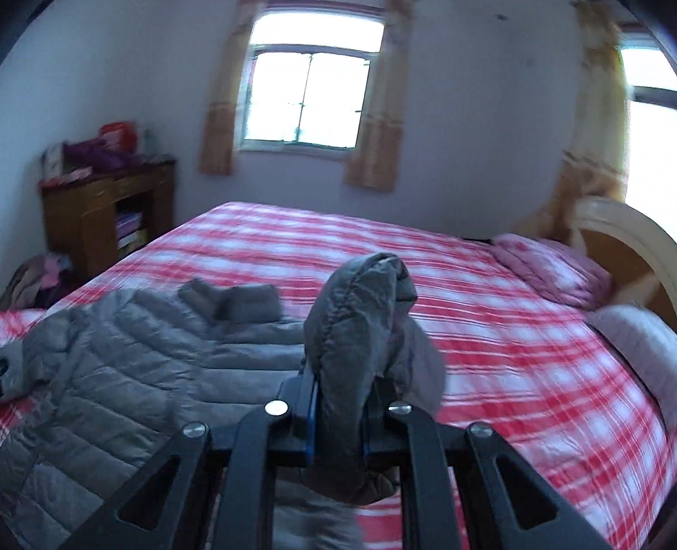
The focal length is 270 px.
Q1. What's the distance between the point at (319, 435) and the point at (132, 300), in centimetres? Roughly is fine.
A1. 43 cm.

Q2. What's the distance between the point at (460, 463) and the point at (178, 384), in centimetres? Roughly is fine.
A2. 31 cm.

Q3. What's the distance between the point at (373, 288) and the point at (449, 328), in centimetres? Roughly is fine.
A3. 49 cm.

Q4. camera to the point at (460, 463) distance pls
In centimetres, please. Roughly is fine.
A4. 6 cm.

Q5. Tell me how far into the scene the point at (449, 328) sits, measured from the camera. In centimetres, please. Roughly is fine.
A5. 53 cm.

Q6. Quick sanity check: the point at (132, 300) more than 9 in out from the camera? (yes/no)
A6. Yes.

